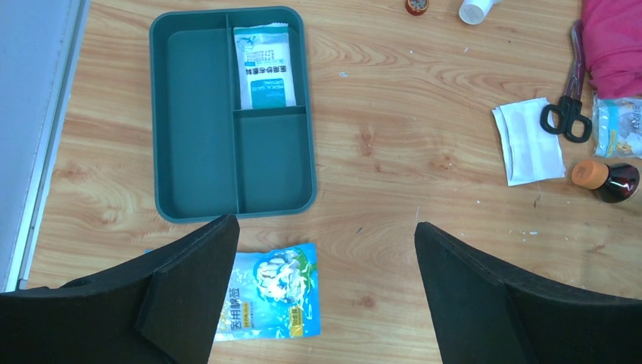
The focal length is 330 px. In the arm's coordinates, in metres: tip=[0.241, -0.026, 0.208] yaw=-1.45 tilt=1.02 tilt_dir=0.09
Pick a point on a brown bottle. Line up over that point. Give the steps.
Brown bottle: pixel (612, 180)
Spot straight below the gripper: (317, 229)
Offset right in the picture ~ 0.297 m
Offset up in the picture ~ 0.056 m
Picture right, in the arm's axes = (cos(yaw), sin(yaw)) = (cos(-1.45), sin(-1.45)) = (0.121, -0.993)
Picture up, in the arm's axes = (-sin(yaw), cos(yaw)) = (0.993, 0.121)
Move = offset right * picture right + offset up * picture up = 0.297 * (0.121, -0.993) + 0.056 * (0.993, 0.121) = (0.092, -0.288) m
New position = tip + move = (0.241, -0.026) + (0.092, -0.288) = (0.333, -0.314) m
Length of the move = sqrt(0.092**2 + (-0.288)**2) = 0.302 m
Already lined up (within 0.02 m)? 0.302 >= 0.02, so no
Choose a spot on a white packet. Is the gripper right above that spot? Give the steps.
White packet: pixel (261, 41)
Spot straight below the gripper: (317, 229)
Offset right in the picture ~ -0.067 m
Offset up in the picture ~ 0.203 m
Picture right, in the arm's axes = (cos(yaw), sin(yaw)) = (cos(-1.45), sin(-1.45)) = (0.121, -0.993)
Picture up, in the arm's axes = (-sin(yaw), cos(yaw)) = (0.993, 0.121)
Move = offset right * picture right + offset up * picture up = -0.067 * (0.121, -0.993) + 0.203 * (0.993, 0.121) = (0.193, 0.091) m
New position = tip + move = (0.241, -0.026) + (0.193, 0.091) = (0.434, 0.065) m
Length of the move = sqrt(0.193**2 + 0.091**2) = 0.213 m
Lined up (within 0.02 m)? 0.213 >= 0.02, so no
